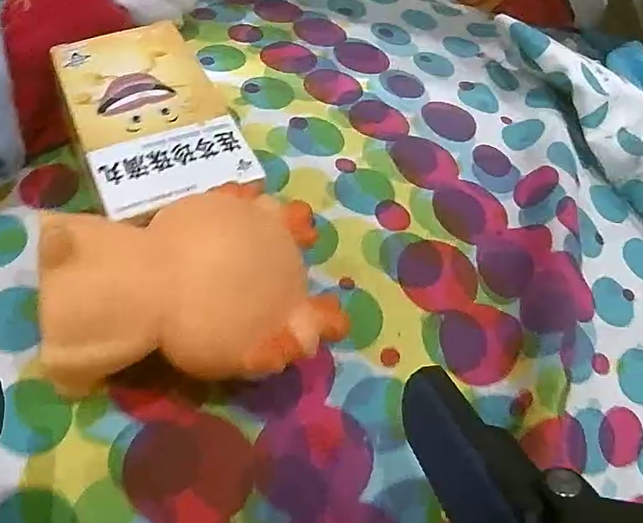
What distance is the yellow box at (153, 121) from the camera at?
~6.3 in
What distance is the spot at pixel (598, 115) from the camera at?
~9.2 in
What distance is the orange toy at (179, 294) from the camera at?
~4.7 in
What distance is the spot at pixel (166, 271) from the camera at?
~4.7 in
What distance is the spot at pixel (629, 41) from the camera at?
~12.3 in
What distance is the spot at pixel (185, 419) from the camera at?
~5.5 in
